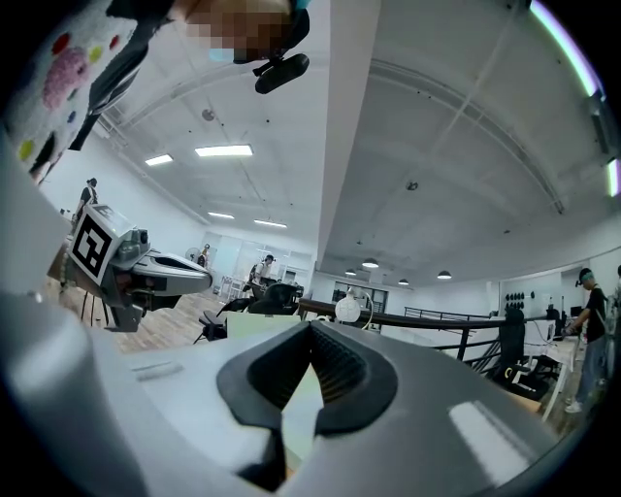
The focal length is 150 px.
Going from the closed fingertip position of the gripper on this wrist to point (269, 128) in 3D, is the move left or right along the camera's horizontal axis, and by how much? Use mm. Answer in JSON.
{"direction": "left", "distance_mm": 773}

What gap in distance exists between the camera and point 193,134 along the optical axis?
2395 mm

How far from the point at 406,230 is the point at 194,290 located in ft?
16.83

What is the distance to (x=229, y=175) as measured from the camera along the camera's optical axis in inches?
148.96

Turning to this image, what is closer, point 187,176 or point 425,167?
point 425,167

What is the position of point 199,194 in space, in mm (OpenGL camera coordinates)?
(-4541, 2198, -5024)

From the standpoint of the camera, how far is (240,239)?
5532 millimetres

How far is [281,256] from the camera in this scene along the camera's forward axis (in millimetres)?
5532

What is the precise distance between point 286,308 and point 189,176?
223.85 inches

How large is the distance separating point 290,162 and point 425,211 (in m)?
3.58

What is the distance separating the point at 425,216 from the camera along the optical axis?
333.4 centimetres

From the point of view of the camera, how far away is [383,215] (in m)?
3.85

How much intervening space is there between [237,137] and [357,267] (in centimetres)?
642.2

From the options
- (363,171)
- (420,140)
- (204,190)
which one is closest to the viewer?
(420,140)

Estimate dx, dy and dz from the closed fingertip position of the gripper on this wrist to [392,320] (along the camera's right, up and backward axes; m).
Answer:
(0.603, -0.472, -0.809)

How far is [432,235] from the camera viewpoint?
3901 mm

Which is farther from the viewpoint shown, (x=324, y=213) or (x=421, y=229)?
(x=421, y=229)

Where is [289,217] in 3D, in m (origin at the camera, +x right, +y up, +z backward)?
(-0.794, 1.184, -5.676)

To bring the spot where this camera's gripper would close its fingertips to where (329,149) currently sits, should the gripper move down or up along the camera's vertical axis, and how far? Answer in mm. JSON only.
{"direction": "up", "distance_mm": 854}

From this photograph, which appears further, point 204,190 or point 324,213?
point 204,190

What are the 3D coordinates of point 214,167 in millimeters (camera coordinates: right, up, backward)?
(-2739, 2328, -3502)

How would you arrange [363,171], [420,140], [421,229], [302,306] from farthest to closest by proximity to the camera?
1. [421,229]
2. [363,171]
3. [420,140]
4. [302,306]

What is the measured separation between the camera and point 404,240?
4.68m

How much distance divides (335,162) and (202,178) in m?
5.01

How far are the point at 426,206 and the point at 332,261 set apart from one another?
4.33 metres

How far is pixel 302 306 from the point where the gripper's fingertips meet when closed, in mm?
935

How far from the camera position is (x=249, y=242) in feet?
18.16
